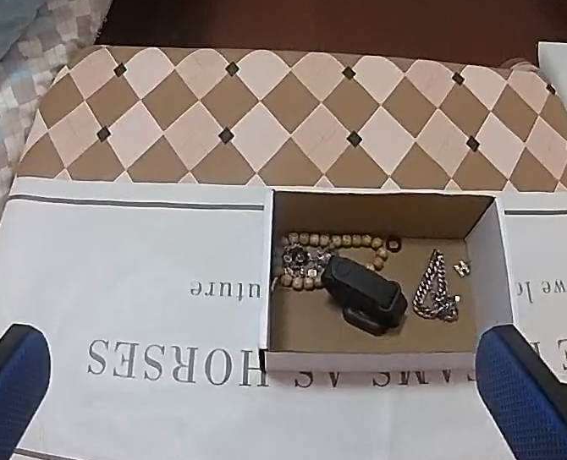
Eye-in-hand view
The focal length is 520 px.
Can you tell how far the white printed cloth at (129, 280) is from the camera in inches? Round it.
16 inches
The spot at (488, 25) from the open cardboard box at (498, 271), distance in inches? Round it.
43 inches
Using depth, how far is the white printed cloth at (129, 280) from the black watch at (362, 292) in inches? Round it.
7 inches
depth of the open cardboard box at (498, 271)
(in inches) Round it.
14 inches
